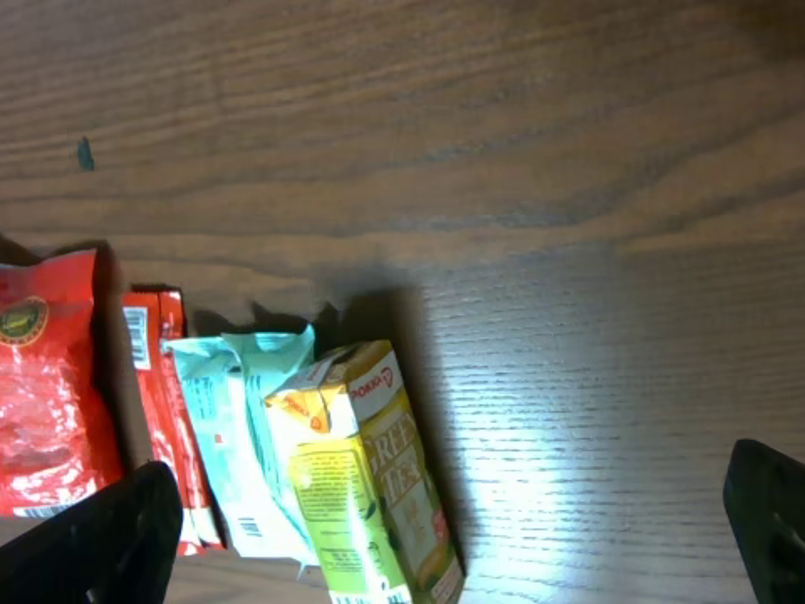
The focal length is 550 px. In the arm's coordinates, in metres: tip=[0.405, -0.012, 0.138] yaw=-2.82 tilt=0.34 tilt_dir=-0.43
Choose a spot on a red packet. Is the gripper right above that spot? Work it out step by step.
Red packet: at (153, 311)
Going straight down, the gripper lands at: (527, 316)
Gap right in the picture ≈ -0.191 m
Gap up in the picture ≈ -0.008 m
Picture right, in the arm's axes = (cos(yaw), sin(yaw)) = (cos(-2.82), sin(-2.82)) = (-0.949, -0.316)
Picture up, in the arm's axes = (-sin(yaw), cos(yaw)) = (0.316, -0.949)
Move = gap right · picture right + gap up · picture up = -0.191 · (-0.949, -0.316) + (-0.008) · (0.316, -0.949) = (0.179, 0.068) m
Goal = tip + move = (0.405, -0.012) + (0.179, 0.068) = (0.584, 0.056) m
Distance to move = √(0.179² + 0.068²) = 0.191 m
Lined up (within 0.02 m)? 0.191 ≥ 0.02, so no
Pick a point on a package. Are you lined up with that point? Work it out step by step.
Package: at (15, 420)
Going straight down, the gripper lands at: (527, 316)
Gap right in the picture ≈ -0.257 m
Gap up in the picture ≈ -0.063 m
Picture right, in the arm's axes = (cos(yaw), sin(yaw)) = (cos(-2.82), sin(-2.82)) = (-0.949, -0.316)
Picture up, in the arm's axes = (-sin(yaw), cos(yaw)) = (0.316, -0.949)
Move = gap right · picture right + gap up · picture up = -0.257 · (-0.949, -0.316) + (-0.063) · (0.316, -0.949) = (0.224, 0.141) m
Goal = tip + move = (0.405, -0.012) + (0.224, 0.141) = (0.629, 0.129) m
Distance to move = √(0.224² + 0.141²) = 0.265 m
Lined up (within 0.02 m)? 0.265 ≥ 0.02, so no
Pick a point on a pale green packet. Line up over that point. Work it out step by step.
Pale green packet: at (225, 363)
Going straight down, the gripper lands at: (527, 316)
Gap right in the picture ≈ -0.139 m
Gap up in the picture ≈ -0.027 m
Picture right, in the arm's axes = (cos(yaw), sin(yaw)) = (cos(-2.82), sin(-2.82)) = (-0.949, -0.316)
Picture up, in the arm's axes = (-sin(yaw), cos(yaw)) = (0.316, -0.949)
Move = gap right · picture right + gap up · picture up = -0.139 · (-0.949, -0.316) + (-0.027) · (0.316, -0.949) = (0.123, 0.070) m
Goal = tip + move = (0.405, -0.012) + (0.123, 0.070) = (0.528, 0.058) m
Distance to move = √(0.123² + 0.070²) = 0.142 m
Lined up before moving (within 0.02 m)? 0.142 ≥ 0.02, so no
